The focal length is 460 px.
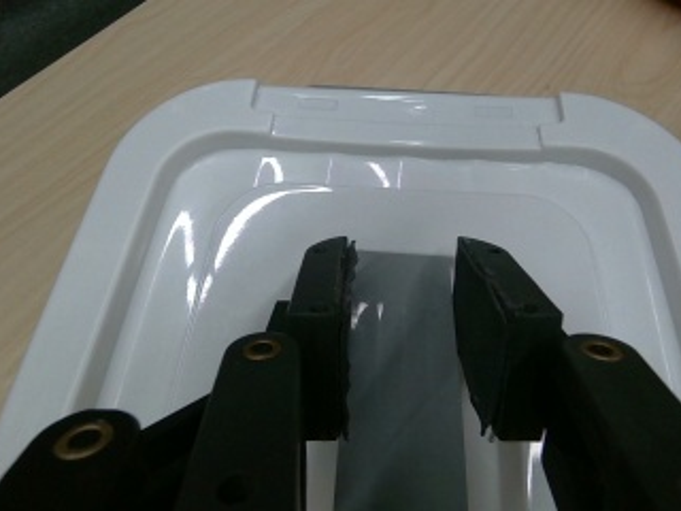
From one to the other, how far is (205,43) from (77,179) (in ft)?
0.457

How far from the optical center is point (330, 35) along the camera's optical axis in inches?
13.76

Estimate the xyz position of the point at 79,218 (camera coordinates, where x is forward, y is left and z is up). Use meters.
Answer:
(0.289, 0.159, 0.023)

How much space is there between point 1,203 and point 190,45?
0.555 ft

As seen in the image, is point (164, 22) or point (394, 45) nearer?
point (394, 45)

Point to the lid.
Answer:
[233,169]

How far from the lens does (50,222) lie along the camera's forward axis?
0.289 metres

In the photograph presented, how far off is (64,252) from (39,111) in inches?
4.80

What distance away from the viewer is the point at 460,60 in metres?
0.330

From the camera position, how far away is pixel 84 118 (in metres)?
0.326

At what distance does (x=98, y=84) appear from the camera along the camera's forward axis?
340 millimetres

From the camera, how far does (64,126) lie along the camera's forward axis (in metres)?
0.324

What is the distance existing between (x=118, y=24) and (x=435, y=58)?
0.817ft

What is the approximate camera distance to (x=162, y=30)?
363 millimetres

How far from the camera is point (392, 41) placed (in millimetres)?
343

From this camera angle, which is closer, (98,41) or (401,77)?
(401,77)

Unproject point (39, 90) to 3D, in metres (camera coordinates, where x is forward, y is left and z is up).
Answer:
(0.342, 0.216, 0.119)
